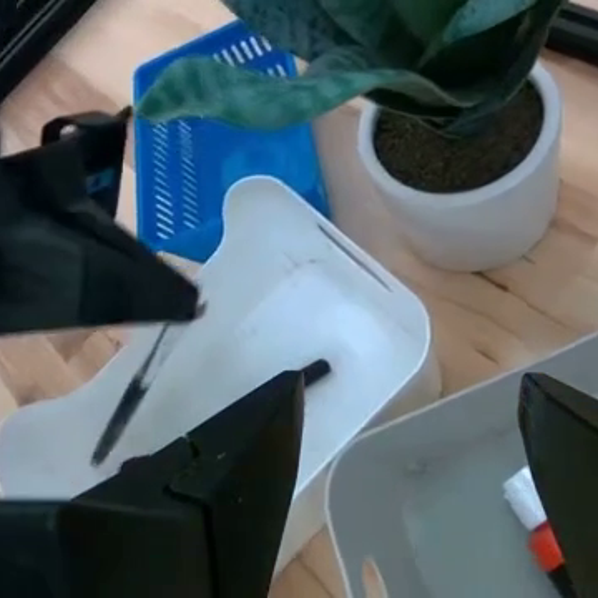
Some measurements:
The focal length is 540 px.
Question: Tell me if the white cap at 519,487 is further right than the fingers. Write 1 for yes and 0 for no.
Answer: 1

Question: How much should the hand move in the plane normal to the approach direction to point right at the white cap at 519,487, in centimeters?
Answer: right 5.5cm / down 9.8cm

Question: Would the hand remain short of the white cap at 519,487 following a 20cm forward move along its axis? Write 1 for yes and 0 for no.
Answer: 0

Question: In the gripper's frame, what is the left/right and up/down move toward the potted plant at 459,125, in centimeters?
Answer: right 3.0cm / up 4.5cm

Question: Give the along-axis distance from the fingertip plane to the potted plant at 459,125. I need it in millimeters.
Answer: 144mm

